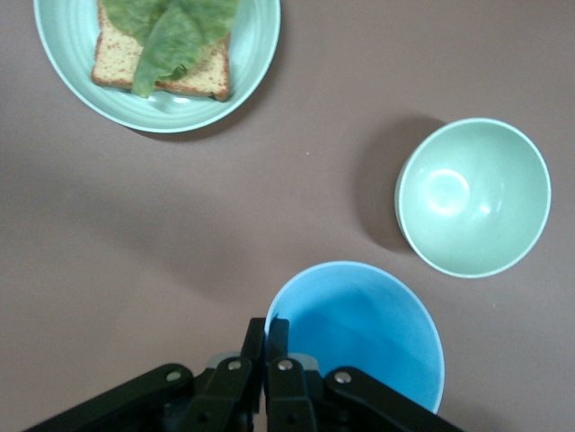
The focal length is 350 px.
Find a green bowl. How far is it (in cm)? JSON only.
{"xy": [473, 197], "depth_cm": 33.9}
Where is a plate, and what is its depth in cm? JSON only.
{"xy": [252, 54], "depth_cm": 31.3}
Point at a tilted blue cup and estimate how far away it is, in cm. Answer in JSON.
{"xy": [368, 328], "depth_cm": 18.4}
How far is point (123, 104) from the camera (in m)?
0.310
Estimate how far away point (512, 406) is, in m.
0.379
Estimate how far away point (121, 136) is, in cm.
32.0
